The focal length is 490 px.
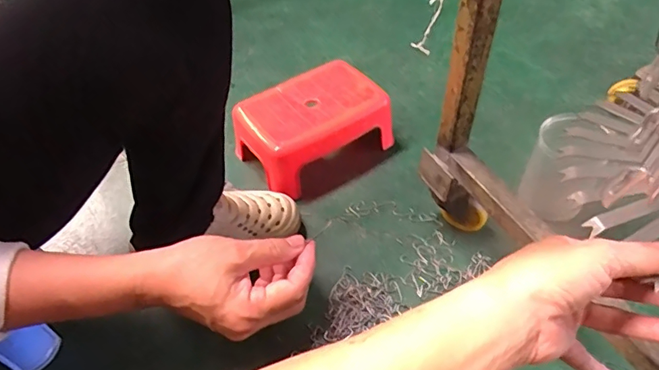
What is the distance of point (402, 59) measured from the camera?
1052mm

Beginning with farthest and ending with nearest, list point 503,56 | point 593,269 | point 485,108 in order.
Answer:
point 503,56, point 485,108, point 593,269

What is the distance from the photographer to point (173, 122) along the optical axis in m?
0.525

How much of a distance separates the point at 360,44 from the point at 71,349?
0.827m

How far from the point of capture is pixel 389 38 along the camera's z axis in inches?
43.94

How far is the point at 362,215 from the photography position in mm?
788

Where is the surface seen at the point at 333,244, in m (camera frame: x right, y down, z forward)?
(0.007, 0.092, 0.756)

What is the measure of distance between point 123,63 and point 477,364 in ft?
1.282

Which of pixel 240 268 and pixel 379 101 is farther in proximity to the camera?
pixel 379 101

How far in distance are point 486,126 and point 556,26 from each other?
0.423 meters

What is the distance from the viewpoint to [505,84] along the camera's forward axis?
1.036 m

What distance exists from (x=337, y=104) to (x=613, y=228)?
0.565m

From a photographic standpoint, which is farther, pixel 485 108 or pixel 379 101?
pixel 485 108

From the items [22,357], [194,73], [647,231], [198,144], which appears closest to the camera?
[647,231]

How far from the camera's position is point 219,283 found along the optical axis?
327 mm

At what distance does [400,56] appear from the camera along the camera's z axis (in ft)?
3.489

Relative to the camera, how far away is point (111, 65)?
44.5 centimetres

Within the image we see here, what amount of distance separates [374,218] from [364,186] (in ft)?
0.212

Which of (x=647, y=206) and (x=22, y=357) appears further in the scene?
(x=22, y=357)

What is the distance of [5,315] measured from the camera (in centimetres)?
32.2

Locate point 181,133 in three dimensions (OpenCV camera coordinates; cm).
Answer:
(-16.3, -5.7, 54.3)

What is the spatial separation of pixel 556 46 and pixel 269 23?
68.1 centimetres

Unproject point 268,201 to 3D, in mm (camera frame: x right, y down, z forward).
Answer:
(-92, 25, 745)
